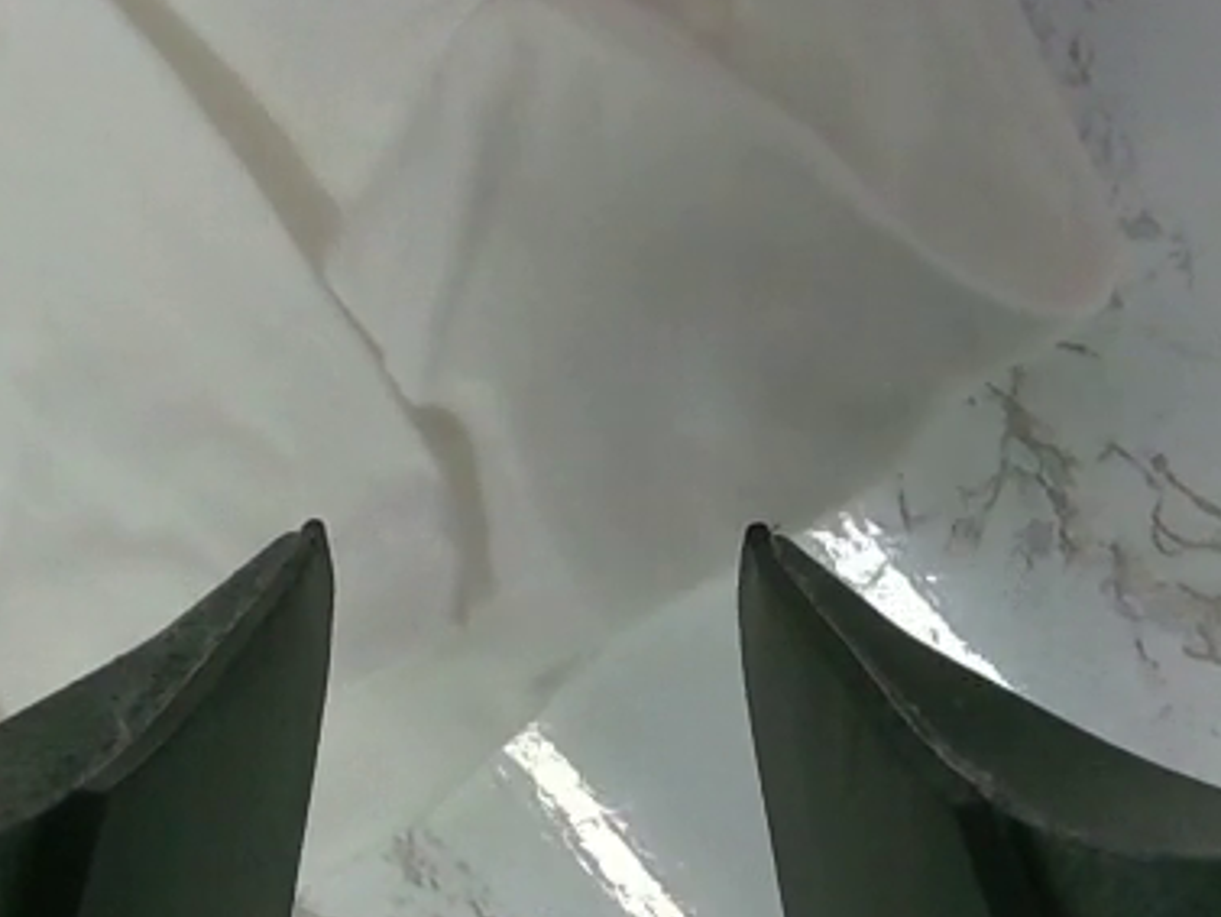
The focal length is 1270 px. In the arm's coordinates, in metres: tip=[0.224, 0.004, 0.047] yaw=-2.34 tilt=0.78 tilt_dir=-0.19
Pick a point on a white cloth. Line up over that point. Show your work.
White cloth: at (176, 92)
Going straight down, the gripper lands at: (648, 481)
Offset right in the image ≈ -0.081 m
Offset up in the image ≈ 0.054 m
Image right, in the arm's axes = (cos(yaw), sin(yaw)) = (cos(-2.34), sin(-2.34)) = (-0.696, -0.718)
Image up, in the arm's axes = (-sin(yaw), cos(yaw)) = (0.718, -0.696)
Move = offset right · image right + offset up · image up = -0.081 · (-0.696, -0.718) + 0.054 · (0.718, -0.696) = (0.095, 0.021) m
New position = tip + move = (0.224, 0.004) + (0.095, 0.021) = (0.319, 0.025) m
Distance to move = √(0.095² + 0.021²) = 0.097 m
Already lined up (within 0.02 m)? 0.097 ≥ 0.02, so no
